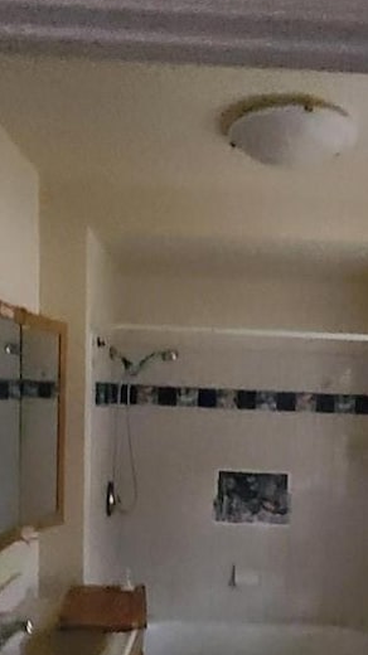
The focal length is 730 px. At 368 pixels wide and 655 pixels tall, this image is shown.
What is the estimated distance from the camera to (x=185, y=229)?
3.11 metres

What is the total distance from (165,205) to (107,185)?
24cm

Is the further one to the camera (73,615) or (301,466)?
(301,466)

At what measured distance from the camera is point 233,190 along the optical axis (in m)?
3.08

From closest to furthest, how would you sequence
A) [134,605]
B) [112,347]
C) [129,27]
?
[129,27], [134,605], [112,347]

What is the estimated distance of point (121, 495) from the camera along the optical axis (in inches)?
155

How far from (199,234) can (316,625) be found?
223 cm

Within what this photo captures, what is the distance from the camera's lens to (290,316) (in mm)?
4016

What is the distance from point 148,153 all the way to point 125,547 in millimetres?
2192

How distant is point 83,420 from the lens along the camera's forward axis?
303 centimetres

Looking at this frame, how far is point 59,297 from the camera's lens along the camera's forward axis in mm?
3054

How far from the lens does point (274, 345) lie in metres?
3.97

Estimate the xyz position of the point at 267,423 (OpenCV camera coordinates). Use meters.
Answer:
(0.46, 0.53, 3.95)

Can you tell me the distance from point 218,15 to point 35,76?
49.4 inches

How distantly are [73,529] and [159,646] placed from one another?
109 centimetres

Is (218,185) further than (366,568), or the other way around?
(366,568)

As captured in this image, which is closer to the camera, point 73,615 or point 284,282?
point 73,615

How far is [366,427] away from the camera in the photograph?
392cm

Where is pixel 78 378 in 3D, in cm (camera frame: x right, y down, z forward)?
(-43, 22, 302)

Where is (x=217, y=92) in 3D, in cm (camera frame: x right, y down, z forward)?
(10, -62, 216)

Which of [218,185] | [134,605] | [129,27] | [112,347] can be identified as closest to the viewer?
[129,27]

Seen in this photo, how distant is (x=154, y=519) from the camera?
394 centimetres

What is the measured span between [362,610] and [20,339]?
253 cm
